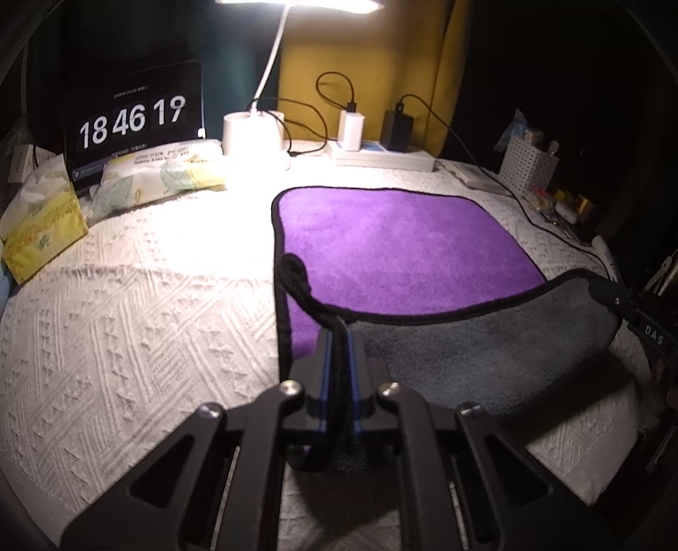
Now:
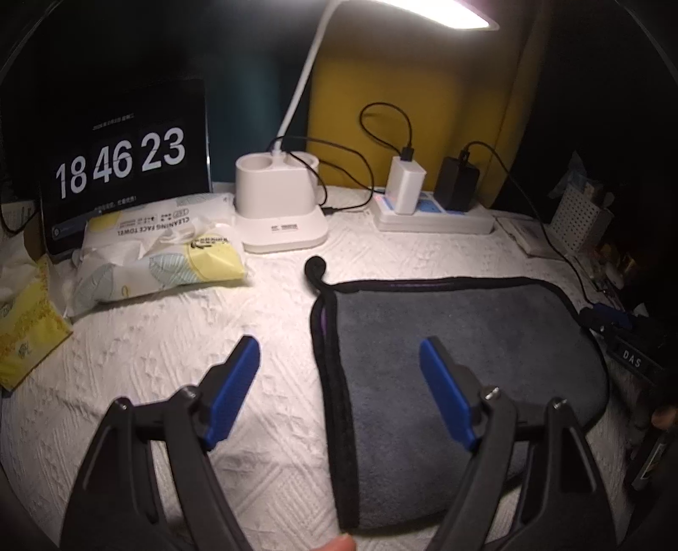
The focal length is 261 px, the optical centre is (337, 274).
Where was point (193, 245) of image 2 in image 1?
[192, 161]
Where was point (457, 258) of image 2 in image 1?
[395, 181]
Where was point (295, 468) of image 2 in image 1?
[247, 281]
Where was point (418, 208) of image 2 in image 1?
[362, 147]
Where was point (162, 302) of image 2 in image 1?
[164, 204]
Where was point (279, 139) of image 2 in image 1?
[255, 100]
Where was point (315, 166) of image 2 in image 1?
[281, 118]
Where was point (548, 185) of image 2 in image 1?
[493, 139]
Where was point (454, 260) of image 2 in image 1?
[393, 182]
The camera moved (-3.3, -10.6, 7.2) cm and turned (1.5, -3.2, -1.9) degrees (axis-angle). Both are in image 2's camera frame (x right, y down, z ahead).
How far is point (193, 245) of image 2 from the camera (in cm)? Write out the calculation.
In image 1: (192, 161)
Lens distortion: too large to triangulate
Depth by eye ≈ 19.1 cm
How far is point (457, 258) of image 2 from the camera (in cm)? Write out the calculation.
In image 1: (395, 181)
Lens distortion: too large to triangulate
Depth by eye ≈ 28.8 cm
